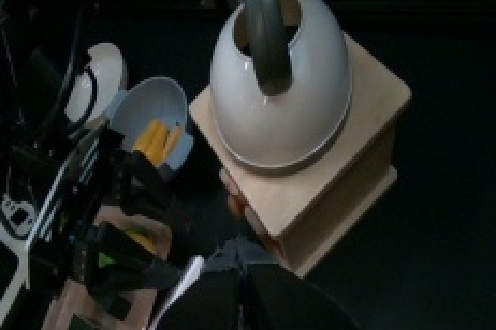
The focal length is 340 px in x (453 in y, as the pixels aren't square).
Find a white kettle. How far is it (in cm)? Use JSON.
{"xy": [282, 82], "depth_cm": 23.0}
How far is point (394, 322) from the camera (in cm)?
31.9
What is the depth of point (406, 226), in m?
0.345
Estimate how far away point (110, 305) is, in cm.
38.4
